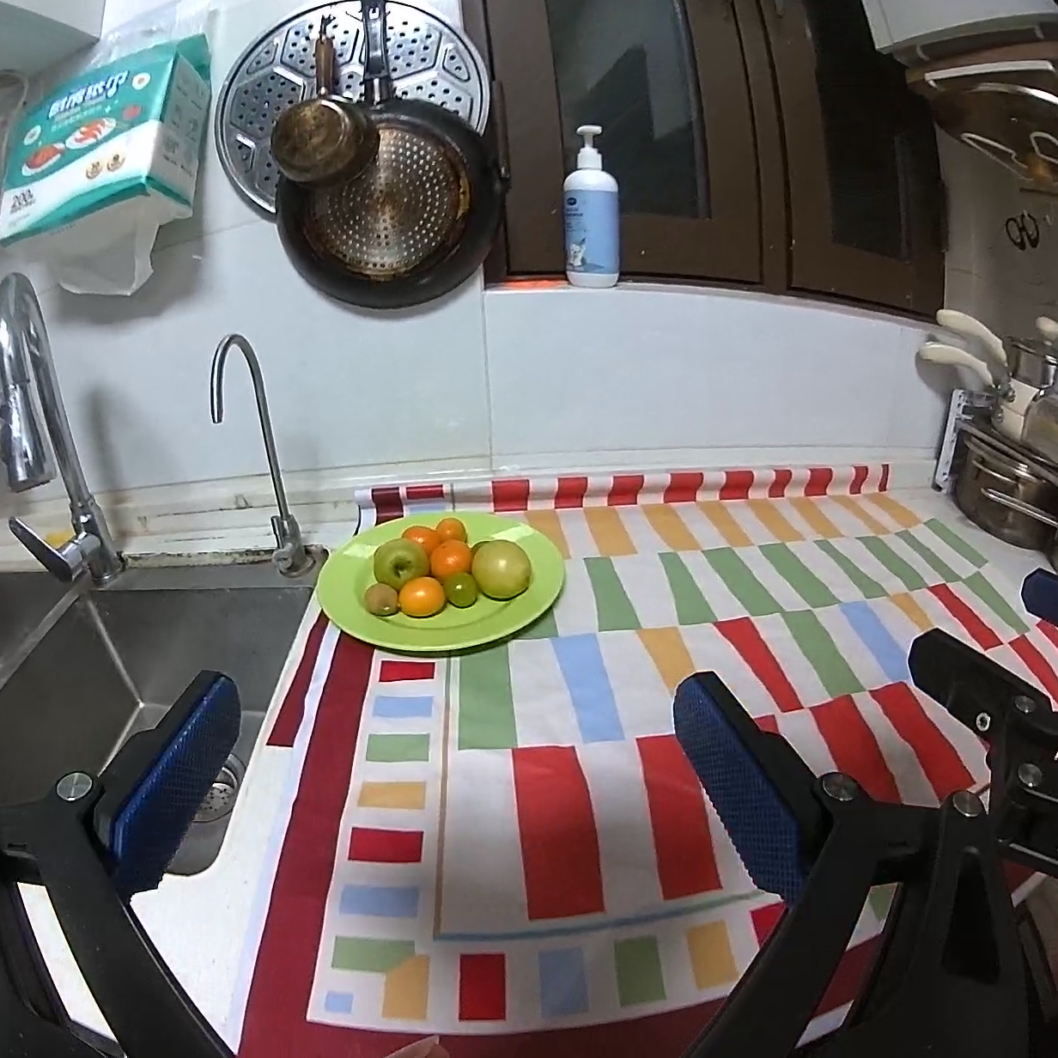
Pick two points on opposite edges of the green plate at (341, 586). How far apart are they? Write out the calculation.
True size: about 21.8 cm
Edges: (318, 582), (562, 582)
Size in the image = 562 - 318 = 244 px
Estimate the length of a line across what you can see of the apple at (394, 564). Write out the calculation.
True size: about 4.7 cm
Edges: (374, 576), (422, 549)
Size in the image = sqrt((422 - 374)^2 + (576 - 549)^2) = 55 px
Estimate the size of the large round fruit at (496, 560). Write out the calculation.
True size: about 5.1 cm
Edges: (487, 541), (515, 595)
Size in the image = sqrt((515 - 487)^2 + (595 - 541)^2) = 61 px
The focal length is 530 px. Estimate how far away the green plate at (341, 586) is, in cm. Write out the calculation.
Depth = focal length * true size / size in the image = 530 * 21.8 / 244 = 47.4 cm
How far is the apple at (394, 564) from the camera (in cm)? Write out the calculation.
Depth = focal length * true size / size in the image = 530 * 4.7 / 55 = 45.3 cm
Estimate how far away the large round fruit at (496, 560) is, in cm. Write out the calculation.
Depth = focal length * true size / size in the image = 530 * 5.1 / 61 = 44.3 cm
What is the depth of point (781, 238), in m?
0.519
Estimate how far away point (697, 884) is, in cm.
20.8
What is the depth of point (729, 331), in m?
0.522
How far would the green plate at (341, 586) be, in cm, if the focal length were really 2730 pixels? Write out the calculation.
Depth = focal length * true size / size in the image = 2730 * 21.8 / 244 = 243.9 cm
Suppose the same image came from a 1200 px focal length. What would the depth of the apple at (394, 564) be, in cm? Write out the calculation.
Depth = focal length * true size / size in the image = 1200 * 4.7 / 55 = 102.5 cm
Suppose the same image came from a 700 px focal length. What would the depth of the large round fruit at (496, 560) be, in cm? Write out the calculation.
Depth = focal length * true size / size in the image = 700 * 5.1 / 61 = 58.5 cm
